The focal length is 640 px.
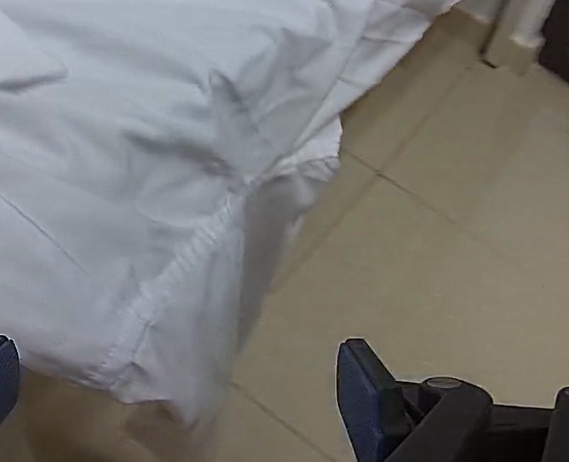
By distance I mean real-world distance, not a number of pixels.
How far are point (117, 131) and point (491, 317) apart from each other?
1137mm

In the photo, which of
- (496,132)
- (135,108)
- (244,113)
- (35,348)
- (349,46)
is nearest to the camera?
(35,348)

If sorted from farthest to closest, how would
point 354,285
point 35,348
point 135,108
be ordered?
point 354,285, point 135,108, point 35,348

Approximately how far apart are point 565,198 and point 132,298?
4.976 ft

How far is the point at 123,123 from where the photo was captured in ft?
0.726

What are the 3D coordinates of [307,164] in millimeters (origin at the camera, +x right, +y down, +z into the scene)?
(12, -36, 346)

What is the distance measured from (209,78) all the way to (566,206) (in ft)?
4.765

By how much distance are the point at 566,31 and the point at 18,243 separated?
1956 mm

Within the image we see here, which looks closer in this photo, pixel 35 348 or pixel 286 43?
pixel 35 348

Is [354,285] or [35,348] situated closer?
[35,348]

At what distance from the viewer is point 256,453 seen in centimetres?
94.7

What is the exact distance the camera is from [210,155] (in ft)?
0.826

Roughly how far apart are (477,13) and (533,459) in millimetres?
1930

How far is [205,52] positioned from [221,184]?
0.056 metres

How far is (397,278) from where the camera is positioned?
1233mm

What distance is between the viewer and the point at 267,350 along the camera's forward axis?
1.068 metres

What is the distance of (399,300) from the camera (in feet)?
3.950

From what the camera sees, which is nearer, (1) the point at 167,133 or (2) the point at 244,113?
(1) the point at 167,133

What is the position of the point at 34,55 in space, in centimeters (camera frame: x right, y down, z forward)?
(-9.0, -6.4, 21.5)

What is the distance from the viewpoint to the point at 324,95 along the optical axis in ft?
1.058

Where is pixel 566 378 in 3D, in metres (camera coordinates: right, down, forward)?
(0.579, 0.299, 1.184)

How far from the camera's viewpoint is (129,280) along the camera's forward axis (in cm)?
21.6

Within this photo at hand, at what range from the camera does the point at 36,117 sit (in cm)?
20.3
